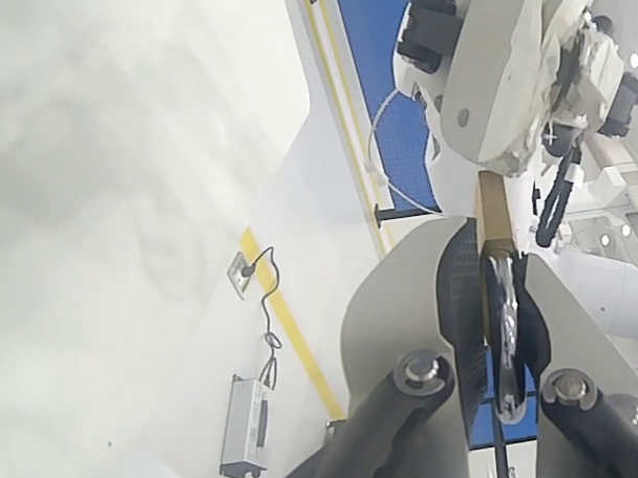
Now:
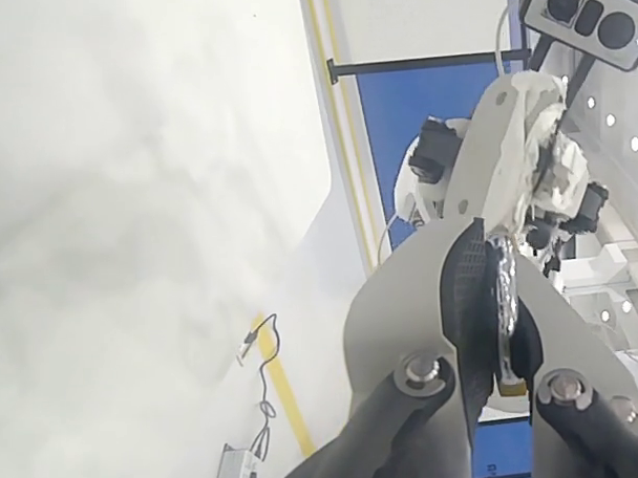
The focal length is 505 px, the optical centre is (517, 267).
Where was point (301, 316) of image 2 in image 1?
[297, 245]
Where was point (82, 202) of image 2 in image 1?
[22, 117]
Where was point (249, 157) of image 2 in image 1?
[214, 72]
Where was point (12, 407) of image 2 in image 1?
out of view
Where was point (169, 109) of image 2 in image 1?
[114, 14]
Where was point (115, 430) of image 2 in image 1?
[91, 358]
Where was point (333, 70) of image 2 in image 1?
out of view
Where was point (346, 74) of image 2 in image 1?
out of view
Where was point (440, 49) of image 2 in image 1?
out of view
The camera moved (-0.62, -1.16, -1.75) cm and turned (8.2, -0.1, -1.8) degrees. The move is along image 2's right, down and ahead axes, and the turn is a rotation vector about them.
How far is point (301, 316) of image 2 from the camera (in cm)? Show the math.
Match in image 1: (297, 245)
Lens distortion: small
With the camera's turn undone = (297, 245) rotated by (-8.2, 0.1, 1.8) degrees = (297, 311)
Parallax in y = 311 − 316 = -5 px, too small to triangulate
Estimated depth ≈ 235.6 cm
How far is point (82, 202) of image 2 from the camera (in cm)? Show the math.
Match in image 1: (22, 117)
Lens distortion: too large to triangulate
Estimated depth ≈ 23.8 cm
